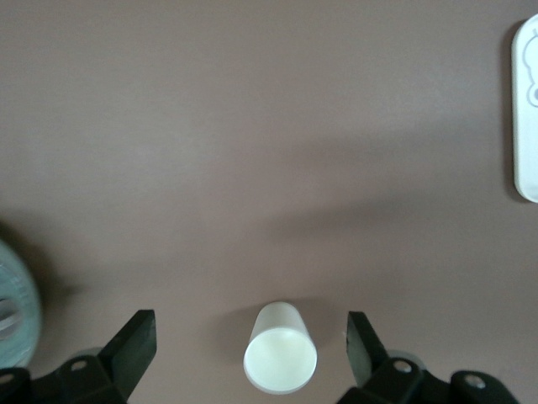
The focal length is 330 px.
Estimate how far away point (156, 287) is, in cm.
41.6
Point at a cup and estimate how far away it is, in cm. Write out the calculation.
Pixel: (281, 353)
Opposite edges: (249, 338), (316, 361)
Span in pixels = sqrt((316 - 249)**2 + (361 - 338)**2) = 71 px
Real span ~ 7.6 cm
Depth = focal length * real span / span in pixels = 330 * 7.6 / 71 = 35.3 cm
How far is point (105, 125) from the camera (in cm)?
38.1
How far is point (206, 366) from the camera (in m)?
0.438
